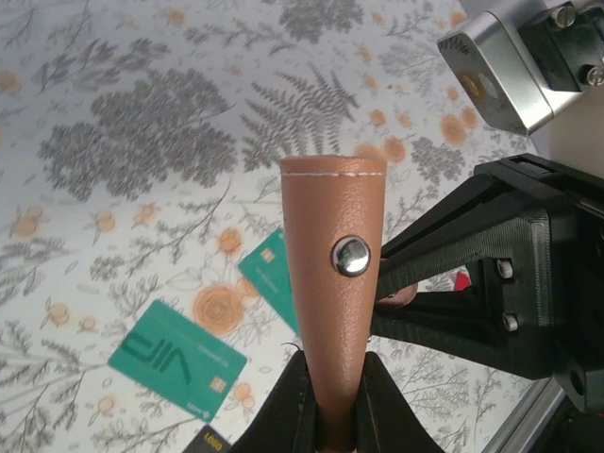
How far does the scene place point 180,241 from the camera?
1.068 feet

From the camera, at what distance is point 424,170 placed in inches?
18.04

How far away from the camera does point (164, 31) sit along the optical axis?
35.9 cm

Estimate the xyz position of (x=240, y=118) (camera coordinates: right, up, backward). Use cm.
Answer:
(-5.5, 9.7, -37.2)

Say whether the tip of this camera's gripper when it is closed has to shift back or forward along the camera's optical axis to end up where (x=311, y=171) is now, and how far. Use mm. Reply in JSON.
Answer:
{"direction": "back", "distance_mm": 27}

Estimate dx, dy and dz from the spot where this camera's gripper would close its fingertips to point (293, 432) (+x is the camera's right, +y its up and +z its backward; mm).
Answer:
(-10, 4, 34)

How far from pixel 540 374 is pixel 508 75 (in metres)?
0.10

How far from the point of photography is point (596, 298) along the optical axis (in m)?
0.12

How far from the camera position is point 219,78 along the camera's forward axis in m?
0.37

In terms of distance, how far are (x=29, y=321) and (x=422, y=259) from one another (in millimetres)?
259

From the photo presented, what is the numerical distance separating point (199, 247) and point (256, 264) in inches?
1.91

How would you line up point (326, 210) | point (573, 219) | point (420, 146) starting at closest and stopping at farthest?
point (326, 210)
point (573, 219)
point (420, 146)

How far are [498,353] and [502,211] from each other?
0.172 feet

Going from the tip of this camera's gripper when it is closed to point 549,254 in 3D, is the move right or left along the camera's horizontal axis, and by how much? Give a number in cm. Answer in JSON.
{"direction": "right", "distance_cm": 6.9}

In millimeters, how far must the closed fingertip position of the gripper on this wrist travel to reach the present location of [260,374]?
251

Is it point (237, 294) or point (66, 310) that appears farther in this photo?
point (237, 294)

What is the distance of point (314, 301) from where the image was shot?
7.3 centimetres

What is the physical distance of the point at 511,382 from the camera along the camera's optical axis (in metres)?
0.44

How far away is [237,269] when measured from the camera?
0.34 m

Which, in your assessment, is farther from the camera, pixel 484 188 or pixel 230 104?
pixel 230 104

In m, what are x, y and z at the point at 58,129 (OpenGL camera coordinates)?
(-0.176, 0.070, -0.306)

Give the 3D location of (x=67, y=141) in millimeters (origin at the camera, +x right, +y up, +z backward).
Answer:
(-170, 62, -307)

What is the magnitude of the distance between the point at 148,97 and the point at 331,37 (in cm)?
21.3

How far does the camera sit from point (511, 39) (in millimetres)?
116

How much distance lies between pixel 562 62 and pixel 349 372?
0.344 ft

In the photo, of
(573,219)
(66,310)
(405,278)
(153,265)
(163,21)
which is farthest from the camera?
(163,21)
